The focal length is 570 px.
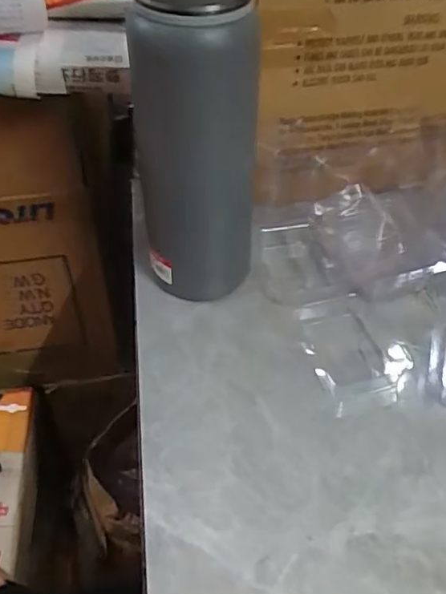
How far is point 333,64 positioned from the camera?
46.0 cm

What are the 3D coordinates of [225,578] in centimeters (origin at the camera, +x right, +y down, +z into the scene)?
(0.2, 15.1, 31.7)

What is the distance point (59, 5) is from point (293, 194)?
262 millimetres

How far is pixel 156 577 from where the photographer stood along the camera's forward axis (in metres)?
0.316

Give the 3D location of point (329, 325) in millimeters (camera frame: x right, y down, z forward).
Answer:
(83, 22, 445)

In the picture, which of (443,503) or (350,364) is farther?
(350,364)

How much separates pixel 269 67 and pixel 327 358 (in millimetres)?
238

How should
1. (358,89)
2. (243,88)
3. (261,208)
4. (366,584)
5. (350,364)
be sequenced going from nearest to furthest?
(366,584)
(243,88)
(350,364)
(358,89)
(261,208)

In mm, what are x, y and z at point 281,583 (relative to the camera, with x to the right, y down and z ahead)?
(32, 153, 315)

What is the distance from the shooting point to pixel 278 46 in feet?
1.452

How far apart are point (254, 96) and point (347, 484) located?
0.249 m

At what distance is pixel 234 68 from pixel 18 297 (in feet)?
1.482

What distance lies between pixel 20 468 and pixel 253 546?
41.5 centimetres

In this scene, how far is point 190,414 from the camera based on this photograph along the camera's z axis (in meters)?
0.387

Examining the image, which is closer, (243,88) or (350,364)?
(243,88)

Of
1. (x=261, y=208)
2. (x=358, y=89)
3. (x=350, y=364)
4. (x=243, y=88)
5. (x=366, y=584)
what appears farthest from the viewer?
(x=261, y=208)

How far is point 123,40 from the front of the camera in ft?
1.379

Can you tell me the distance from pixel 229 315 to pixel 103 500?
0.321 metres

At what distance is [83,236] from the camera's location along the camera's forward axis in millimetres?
629

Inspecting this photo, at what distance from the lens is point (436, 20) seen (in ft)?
1.468

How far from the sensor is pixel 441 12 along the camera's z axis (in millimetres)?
445

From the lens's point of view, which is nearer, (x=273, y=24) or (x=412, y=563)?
(x=412, y=563)

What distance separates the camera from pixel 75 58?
0.413 meters
